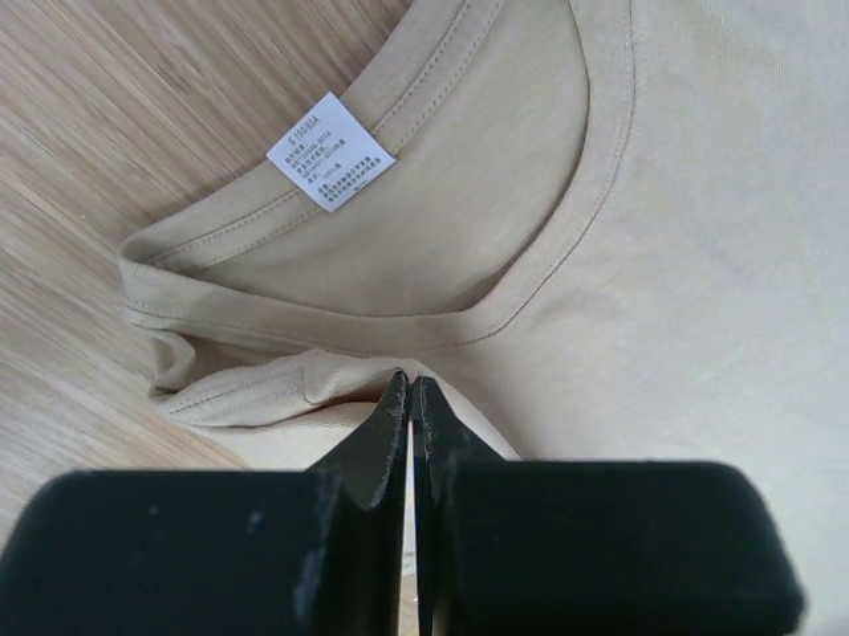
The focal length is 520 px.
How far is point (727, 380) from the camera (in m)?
0.266
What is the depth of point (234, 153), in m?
0.176
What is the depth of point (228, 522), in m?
0.032
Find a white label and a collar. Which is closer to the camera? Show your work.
White label: at (330, 151), depth ≈ 17.1 cm
Collar: at (398, 325), depth ≈ 21.7 cm
Comparison: 17.1 < 21.7
Closer: white label
